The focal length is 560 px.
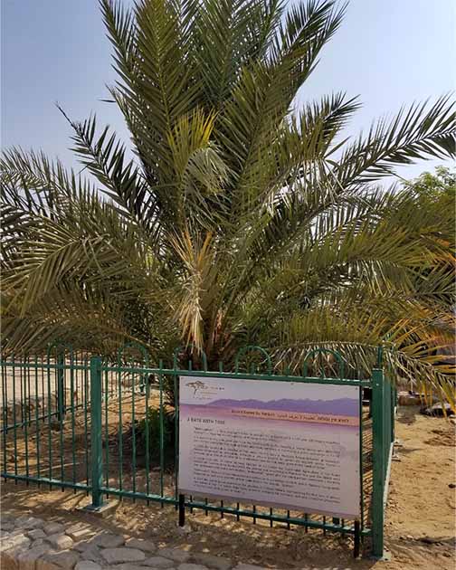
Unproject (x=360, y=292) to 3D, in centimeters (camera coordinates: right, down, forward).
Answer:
(138, 8, 585)

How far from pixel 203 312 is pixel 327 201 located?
183 cm

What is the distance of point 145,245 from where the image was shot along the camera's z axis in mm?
5848

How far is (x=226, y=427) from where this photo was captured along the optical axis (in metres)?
4.30

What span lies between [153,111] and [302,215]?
6.49 ft

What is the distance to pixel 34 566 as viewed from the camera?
13.1ft

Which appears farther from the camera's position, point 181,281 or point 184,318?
point 181,281

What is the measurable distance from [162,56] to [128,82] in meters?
0.55

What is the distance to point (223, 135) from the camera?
5.85 metres

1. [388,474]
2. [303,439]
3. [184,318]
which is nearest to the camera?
[303,439]

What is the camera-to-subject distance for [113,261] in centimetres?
568

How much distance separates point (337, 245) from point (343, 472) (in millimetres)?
2350

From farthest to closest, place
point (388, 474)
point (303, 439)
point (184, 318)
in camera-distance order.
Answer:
1. point (388, 474)
2. point (184, 318)
3. point (303, 439)

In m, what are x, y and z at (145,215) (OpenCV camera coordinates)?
(-0.95, -0.80, 6.48)

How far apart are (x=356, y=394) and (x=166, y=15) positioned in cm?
412

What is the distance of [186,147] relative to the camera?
5.07 metres

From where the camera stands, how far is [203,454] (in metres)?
4.40

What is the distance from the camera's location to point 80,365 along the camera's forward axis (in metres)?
5.21

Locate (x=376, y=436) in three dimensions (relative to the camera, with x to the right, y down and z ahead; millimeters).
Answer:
(1053, 1073, 3979)

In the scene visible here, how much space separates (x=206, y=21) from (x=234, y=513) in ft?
16.1

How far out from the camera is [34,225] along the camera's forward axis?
6.30m

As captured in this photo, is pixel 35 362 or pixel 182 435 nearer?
pixel 182 435

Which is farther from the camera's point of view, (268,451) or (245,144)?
(245,144)
